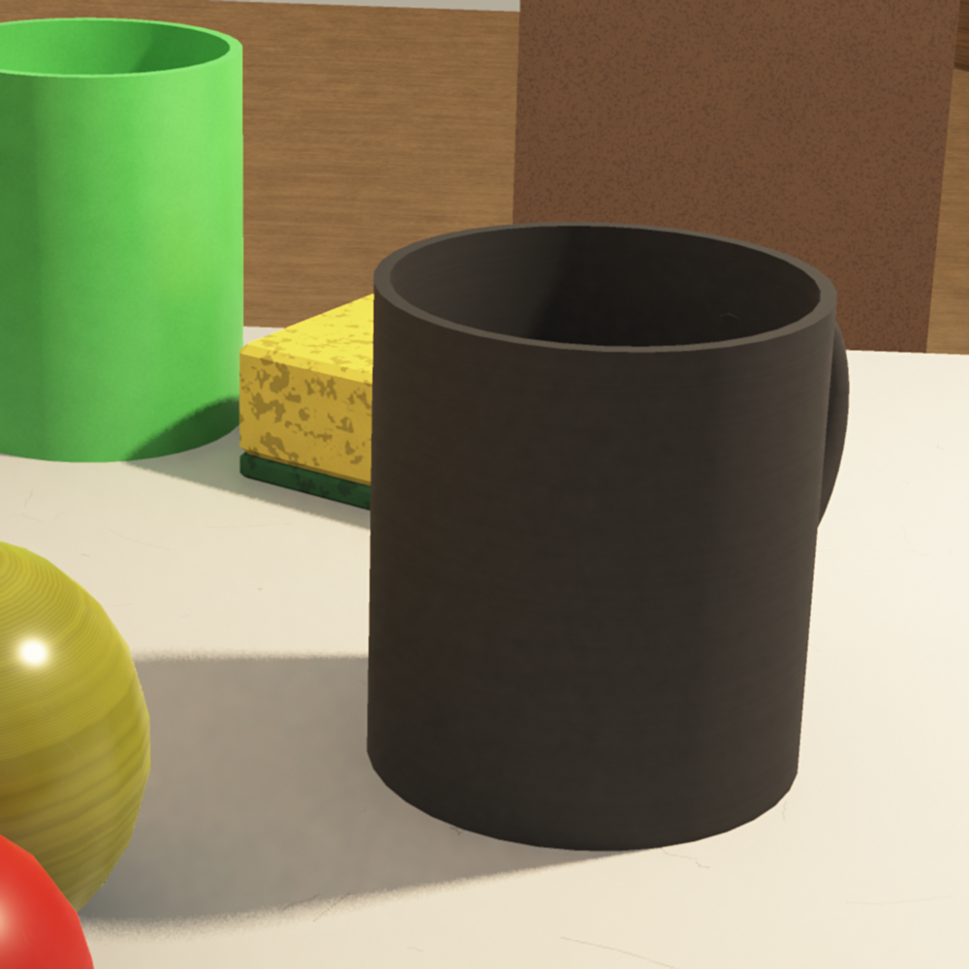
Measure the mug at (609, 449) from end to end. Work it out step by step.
Real size ≈ 12.6 cm
Opposite edges: (604, 850), (613, 223)
Size in pixels = √((613 - 604)² + (850 - 223)²) = 627 px
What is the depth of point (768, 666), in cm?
45.6
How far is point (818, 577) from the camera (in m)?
0.577
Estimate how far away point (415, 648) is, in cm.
45.6
